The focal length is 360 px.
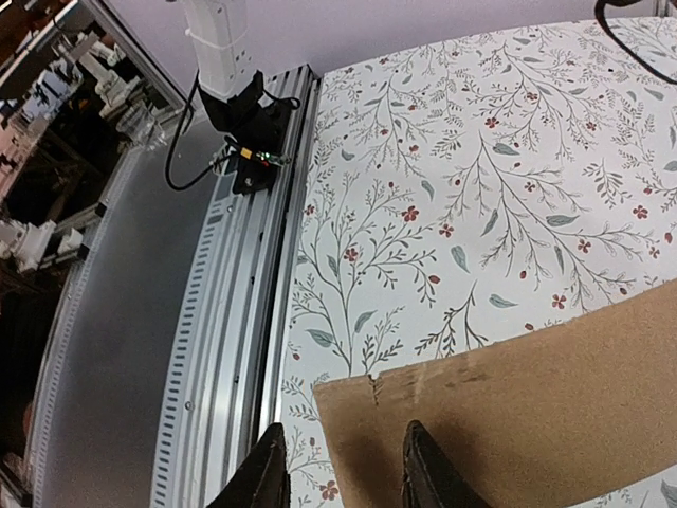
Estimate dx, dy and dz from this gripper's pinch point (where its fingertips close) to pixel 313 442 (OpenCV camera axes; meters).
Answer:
(-0.025, 0.122, 0.206)

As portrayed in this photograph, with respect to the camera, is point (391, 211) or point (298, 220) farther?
point (298, 220)

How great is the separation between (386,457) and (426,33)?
0.667 m

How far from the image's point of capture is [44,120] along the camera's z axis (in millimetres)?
2408

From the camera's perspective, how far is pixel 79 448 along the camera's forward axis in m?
0.406

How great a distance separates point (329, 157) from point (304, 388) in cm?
30.0

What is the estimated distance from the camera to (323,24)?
570 mm

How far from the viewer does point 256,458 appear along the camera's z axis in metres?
0.073

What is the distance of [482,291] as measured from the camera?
30.9 centimetres

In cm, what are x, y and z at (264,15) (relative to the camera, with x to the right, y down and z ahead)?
(-13.7, -43.2, 55.3)

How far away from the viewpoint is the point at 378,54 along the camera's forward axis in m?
0.618

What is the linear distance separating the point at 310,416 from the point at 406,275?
164 millimetres

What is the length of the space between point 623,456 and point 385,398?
0.267ft

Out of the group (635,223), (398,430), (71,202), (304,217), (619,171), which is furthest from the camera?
(71,202)

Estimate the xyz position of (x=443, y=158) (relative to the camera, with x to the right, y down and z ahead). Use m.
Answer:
(0.121, -0.110, 0.402)

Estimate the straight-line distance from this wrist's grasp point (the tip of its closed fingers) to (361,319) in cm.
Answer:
25.3

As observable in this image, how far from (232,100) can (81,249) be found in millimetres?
528

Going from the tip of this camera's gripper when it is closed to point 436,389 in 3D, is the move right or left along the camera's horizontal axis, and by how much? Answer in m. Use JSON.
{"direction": "right", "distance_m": 0.027}

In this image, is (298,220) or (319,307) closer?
(319,307)

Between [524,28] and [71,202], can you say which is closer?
[524,28]

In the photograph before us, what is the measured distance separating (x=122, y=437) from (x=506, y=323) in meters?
0.490

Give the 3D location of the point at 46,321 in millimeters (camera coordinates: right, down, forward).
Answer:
(-714, 168, 664)

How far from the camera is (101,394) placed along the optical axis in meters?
0.440

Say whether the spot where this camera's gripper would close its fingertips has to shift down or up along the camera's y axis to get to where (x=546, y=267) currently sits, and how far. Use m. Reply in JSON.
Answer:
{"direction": "up", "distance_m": 0.039}

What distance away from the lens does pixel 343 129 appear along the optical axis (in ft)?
1.627

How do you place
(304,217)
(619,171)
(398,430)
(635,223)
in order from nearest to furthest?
(398,430) < (635,223) < (619,171) < (304,217)

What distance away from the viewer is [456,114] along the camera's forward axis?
42.8cm
